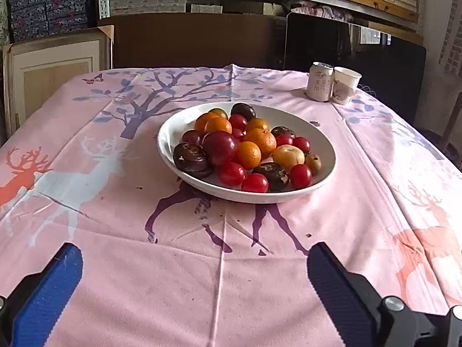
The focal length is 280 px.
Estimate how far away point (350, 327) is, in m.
0.07
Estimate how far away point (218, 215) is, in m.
0.31
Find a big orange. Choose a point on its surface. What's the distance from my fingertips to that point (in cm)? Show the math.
Where the fingertips would meet: at (193, 241), depth: about 13.1 cm
Big orange: at (264, 140), depth: about 36.3 cm
Forward = object depth - fingertip depth = 36.3 - 13.1 = 23.2 cm
Right of the fingertips: about 9.5 cm
Down from the fingertips: about -7.4 cm
Distance = sqrt(forward^2 + right^2 + down^2) = sqrt(23.2^2 + 9.5^2 + (-7.4)^2) = 26.1 cm
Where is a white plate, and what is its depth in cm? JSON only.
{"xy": [181, 121], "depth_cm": 43.5}
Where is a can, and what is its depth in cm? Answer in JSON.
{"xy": [319, 89], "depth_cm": 61.0}
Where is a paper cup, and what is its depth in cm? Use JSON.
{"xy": [346, 79], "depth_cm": 57.5}
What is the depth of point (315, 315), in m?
0.20
